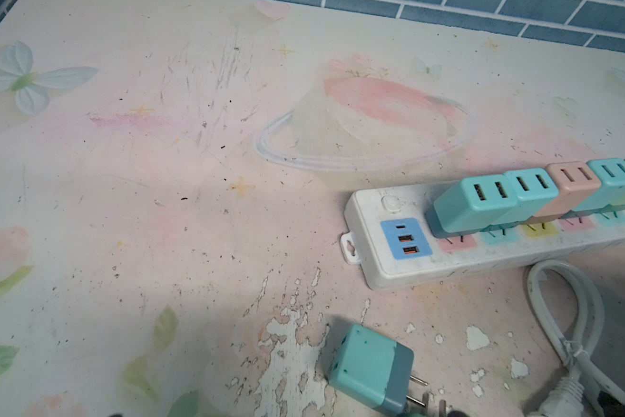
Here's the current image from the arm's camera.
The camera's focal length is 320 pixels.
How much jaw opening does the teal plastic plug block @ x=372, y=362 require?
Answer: 5.0 centimeters
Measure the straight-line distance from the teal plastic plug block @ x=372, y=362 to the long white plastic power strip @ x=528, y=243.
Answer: 17.8 centimeters
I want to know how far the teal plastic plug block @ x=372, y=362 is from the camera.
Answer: 21.3 centimeters
